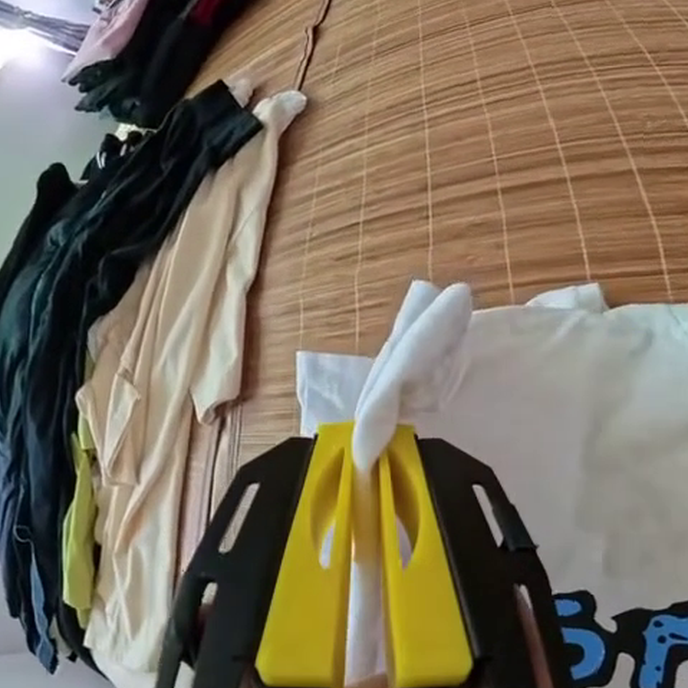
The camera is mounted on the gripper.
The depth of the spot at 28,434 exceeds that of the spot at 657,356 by 0.477 m.
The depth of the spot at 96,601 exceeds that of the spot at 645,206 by 0.293 m.
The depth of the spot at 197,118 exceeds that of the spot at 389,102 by 0.248 m.
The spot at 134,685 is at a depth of 0.489 m.
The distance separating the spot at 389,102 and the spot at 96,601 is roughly 1.087 m.
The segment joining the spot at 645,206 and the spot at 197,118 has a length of 0.911 m.
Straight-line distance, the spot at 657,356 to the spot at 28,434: 1.125 m.
